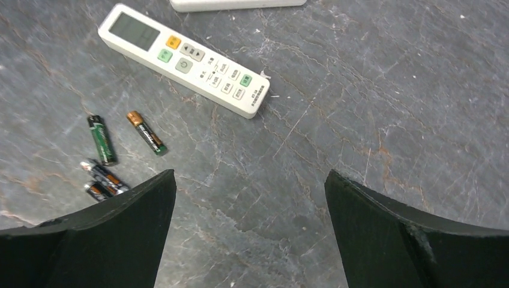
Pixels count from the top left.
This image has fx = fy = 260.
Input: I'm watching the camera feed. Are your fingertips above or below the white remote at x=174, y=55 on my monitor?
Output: below
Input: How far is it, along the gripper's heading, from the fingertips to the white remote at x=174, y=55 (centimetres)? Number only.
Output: 11.4
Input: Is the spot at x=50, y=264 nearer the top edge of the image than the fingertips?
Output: no
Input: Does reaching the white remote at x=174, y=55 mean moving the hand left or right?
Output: left
